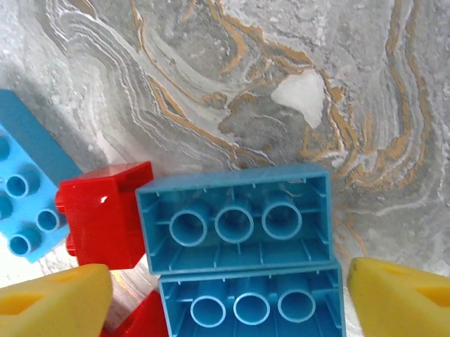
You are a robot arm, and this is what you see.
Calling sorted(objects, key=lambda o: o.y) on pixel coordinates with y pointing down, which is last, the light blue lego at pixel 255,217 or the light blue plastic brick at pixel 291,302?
The light blue plastic brick

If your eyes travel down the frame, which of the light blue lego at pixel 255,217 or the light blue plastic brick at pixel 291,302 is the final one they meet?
The light blue plastic brick

